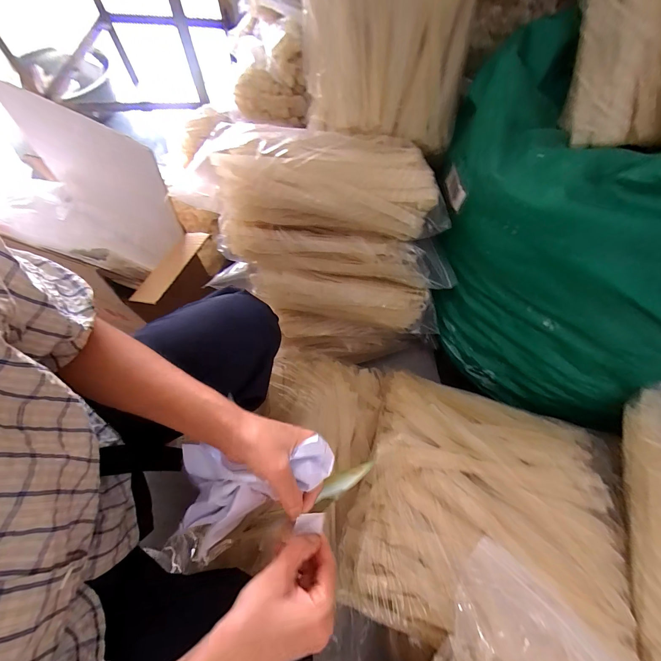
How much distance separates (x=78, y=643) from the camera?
29.8cm

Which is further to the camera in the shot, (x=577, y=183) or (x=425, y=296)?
(x=425, y=296)

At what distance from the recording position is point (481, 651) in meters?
0.340

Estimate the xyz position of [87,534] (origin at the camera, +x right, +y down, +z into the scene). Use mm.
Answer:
(-207, 175, 259)

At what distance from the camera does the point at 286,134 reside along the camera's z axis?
1.584ft

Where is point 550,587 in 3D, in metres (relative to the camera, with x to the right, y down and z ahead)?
(0.268, 0.312, 0.368)

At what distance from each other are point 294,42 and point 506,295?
1.745 feet

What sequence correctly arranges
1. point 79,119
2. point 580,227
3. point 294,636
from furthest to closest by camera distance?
point 79,119 > point 580,227 > point 294,636

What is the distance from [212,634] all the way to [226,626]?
0.035 feet

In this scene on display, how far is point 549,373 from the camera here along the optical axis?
50.0 centimetres

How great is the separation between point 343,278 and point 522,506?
44.8cm

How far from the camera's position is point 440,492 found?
0.436 m

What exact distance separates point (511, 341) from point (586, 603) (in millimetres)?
348

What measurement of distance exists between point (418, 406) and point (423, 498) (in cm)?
14.3

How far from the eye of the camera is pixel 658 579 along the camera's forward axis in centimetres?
37.0

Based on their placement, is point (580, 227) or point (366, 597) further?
point (366, 597)

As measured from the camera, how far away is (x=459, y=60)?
19.16 inches

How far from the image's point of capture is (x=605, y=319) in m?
0.388

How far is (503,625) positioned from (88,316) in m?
0.571

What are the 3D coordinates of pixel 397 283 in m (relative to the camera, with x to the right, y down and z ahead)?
(0.128, -0.090, 0.579)

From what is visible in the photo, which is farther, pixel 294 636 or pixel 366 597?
pixel 366 597

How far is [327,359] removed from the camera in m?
0.656

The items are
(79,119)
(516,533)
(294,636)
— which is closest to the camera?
(294,636)
